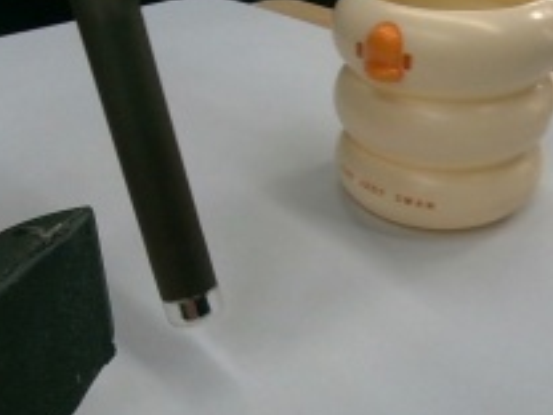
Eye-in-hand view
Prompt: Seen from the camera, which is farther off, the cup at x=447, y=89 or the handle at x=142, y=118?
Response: The cup.

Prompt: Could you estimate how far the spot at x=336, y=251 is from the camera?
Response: 10.3 in.

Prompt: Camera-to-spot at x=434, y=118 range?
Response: 9.1 in.

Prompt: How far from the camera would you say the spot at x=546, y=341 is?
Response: 8.0 in.

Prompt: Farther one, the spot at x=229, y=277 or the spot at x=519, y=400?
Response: The spot at x=229, y=277.

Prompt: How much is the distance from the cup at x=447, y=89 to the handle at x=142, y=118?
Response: 4.6 in.

